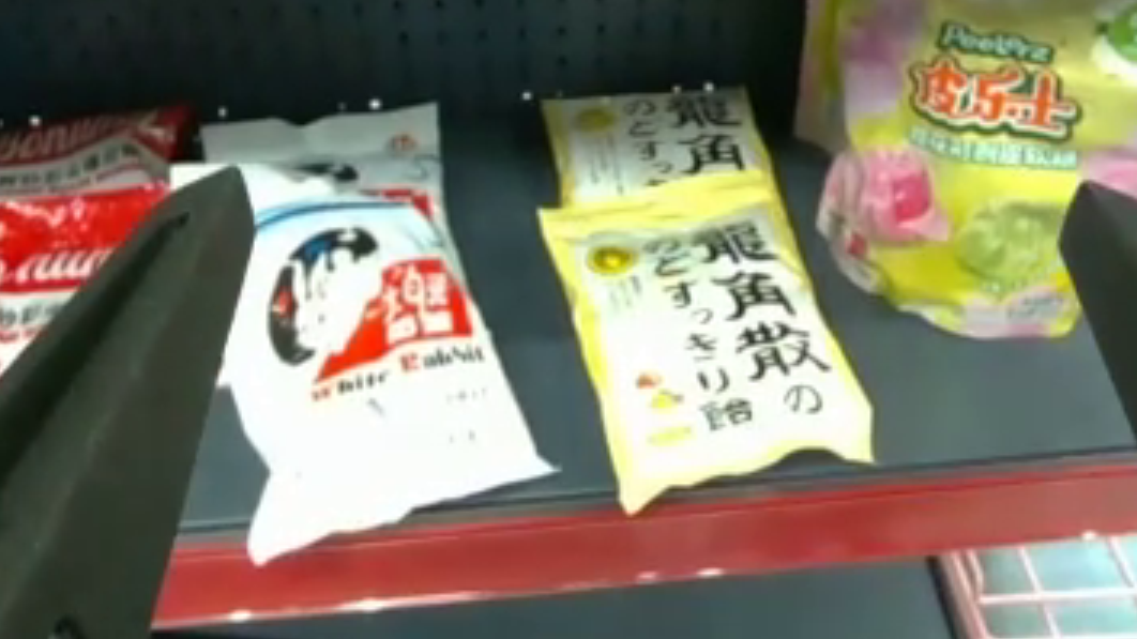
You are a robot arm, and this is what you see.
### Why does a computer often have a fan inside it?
The fan moves air over hot parts so they don't overheat.

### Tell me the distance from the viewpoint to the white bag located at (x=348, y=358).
Maybe 47.7cm.

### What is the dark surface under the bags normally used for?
Holding and displaying goods.

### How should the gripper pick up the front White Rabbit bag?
Grip it gently by the sides and lift slowly so the soft packaging doesn't tear.

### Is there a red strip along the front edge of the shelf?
Yes, there is.

